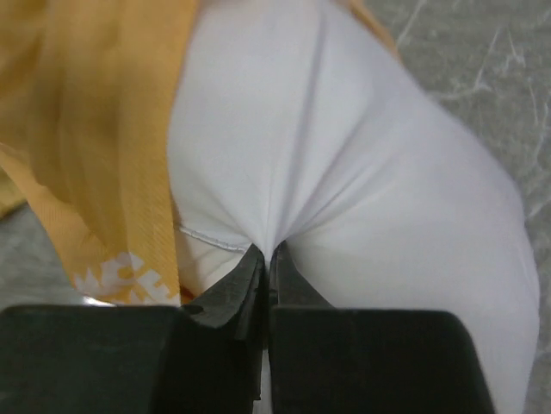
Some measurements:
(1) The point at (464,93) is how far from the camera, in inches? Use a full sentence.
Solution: In camera coordinates, the point at (464,93) has a depth of 17.6 in.
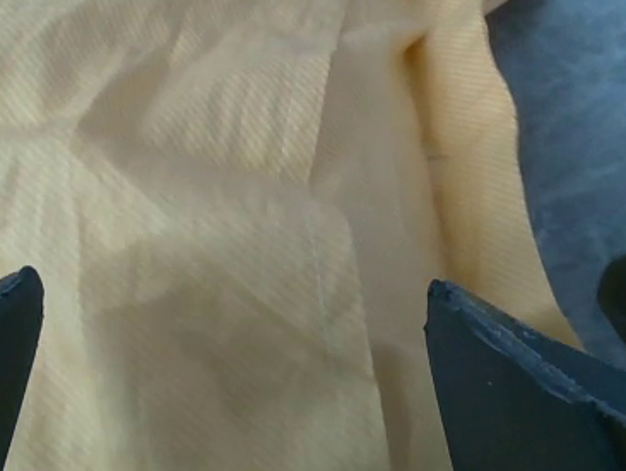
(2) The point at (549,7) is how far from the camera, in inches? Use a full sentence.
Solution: In camera coordinates, the point at (549,7) has a depth of 15.5 in.
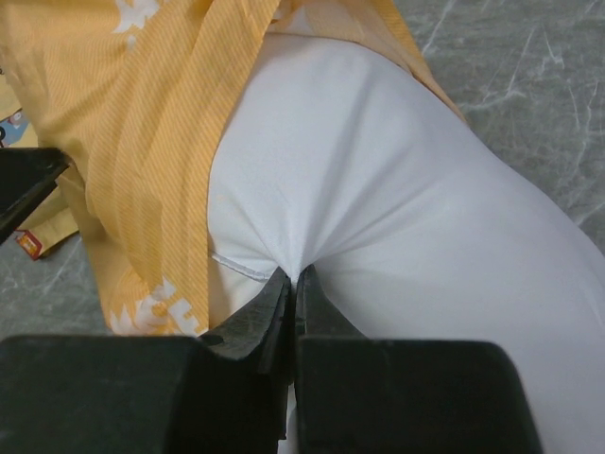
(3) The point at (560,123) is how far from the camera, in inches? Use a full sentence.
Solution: In camera coordinates, the point at (560,123) has a depth of 17.6 in.
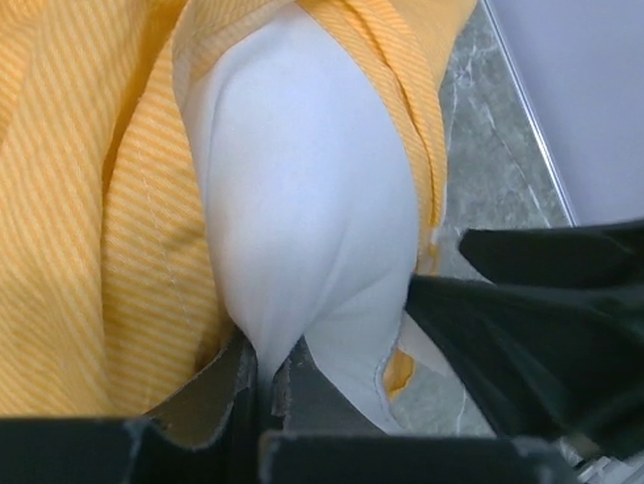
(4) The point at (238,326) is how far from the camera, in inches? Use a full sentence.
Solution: In camera coordinates, the point at (238,326) has a depth of 4.9 in.
